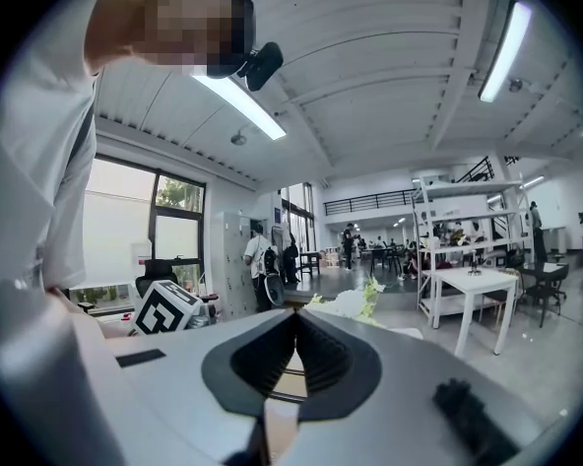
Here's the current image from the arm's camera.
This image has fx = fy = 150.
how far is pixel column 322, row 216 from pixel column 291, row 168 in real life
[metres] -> 2.202 metres
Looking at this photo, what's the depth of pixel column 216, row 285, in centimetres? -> 234.2 centimetres
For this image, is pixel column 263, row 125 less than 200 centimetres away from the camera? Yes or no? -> yes
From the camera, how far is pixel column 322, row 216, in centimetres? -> 483.9 centimetres
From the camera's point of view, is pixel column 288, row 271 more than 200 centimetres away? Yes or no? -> yes
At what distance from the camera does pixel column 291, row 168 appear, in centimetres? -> 309.5 centimetres
